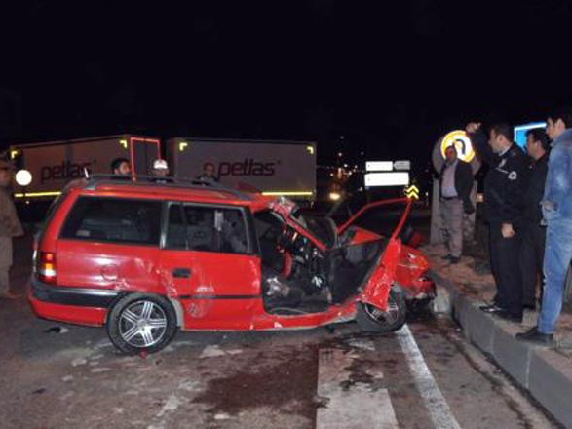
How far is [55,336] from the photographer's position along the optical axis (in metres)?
6.36

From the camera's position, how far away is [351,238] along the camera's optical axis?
22.3 feet

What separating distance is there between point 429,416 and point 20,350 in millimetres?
4015

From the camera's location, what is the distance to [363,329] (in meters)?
6.44

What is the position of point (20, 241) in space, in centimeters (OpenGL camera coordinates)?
(-659, -67, -1466)

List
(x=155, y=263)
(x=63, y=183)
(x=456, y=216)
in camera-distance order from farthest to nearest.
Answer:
(x=63, y=183) → (x=456, y=216) → (x=155, y=263)

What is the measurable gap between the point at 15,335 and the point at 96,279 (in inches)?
59.4

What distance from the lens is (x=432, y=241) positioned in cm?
1279

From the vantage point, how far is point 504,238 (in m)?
5.94

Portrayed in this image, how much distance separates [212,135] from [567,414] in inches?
1964

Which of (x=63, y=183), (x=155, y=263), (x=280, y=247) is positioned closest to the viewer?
(x=155, y=263)

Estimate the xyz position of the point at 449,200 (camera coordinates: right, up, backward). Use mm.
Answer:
(2638, 228, -9527)

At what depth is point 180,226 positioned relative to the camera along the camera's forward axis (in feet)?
19.4

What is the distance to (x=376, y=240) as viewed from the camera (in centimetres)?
656

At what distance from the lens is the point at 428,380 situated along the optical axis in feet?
16.4

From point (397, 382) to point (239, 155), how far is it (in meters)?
18.2

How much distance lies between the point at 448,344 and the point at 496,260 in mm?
997

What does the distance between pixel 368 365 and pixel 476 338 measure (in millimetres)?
1435

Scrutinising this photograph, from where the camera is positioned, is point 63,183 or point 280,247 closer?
point 280,247

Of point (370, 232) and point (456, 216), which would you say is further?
point (456, 216)

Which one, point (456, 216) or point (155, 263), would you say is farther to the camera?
point (456, 216)

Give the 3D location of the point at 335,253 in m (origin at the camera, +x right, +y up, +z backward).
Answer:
(0.55, -0.42, -6.51)

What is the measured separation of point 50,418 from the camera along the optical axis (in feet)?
13.9
